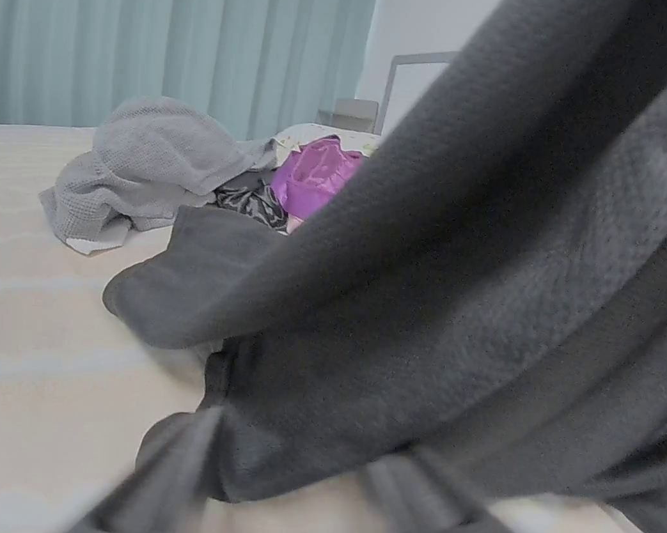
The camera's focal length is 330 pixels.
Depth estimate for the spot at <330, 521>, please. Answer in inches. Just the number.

4.2

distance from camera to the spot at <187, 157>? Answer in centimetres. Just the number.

32.1

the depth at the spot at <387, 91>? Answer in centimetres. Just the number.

125.0

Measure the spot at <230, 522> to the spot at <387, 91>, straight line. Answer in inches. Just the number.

56.2

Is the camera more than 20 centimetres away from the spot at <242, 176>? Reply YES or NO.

YES

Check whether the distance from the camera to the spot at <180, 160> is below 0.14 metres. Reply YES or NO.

NO

